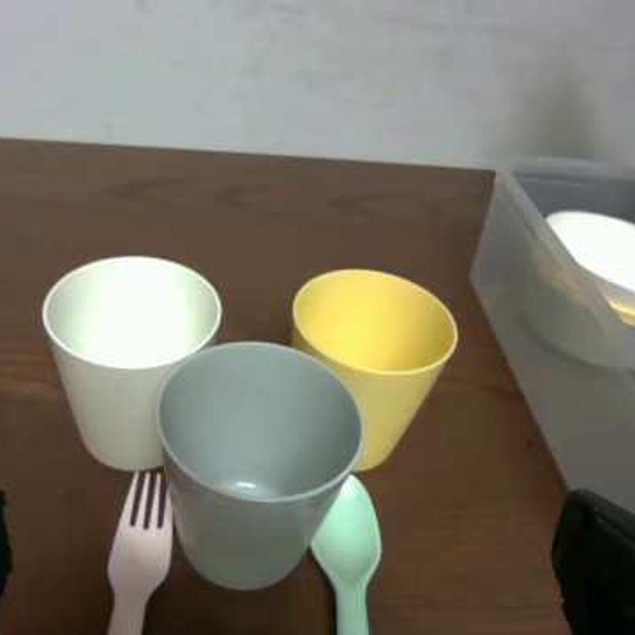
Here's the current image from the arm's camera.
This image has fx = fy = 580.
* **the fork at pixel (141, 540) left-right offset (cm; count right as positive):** -5.8
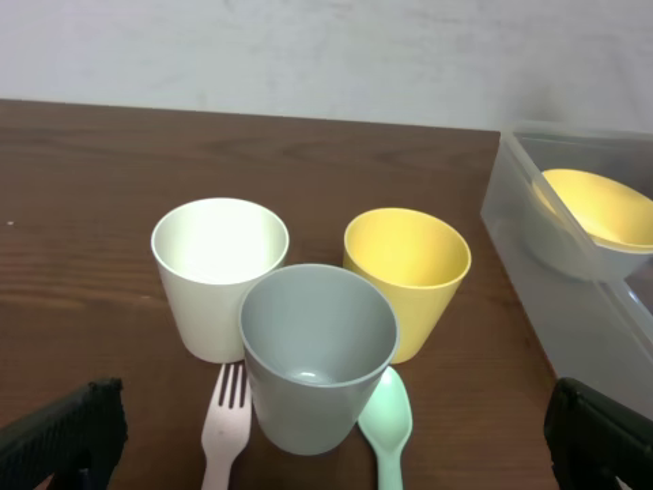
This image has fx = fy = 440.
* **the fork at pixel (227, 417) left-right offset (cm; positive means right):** -5.8
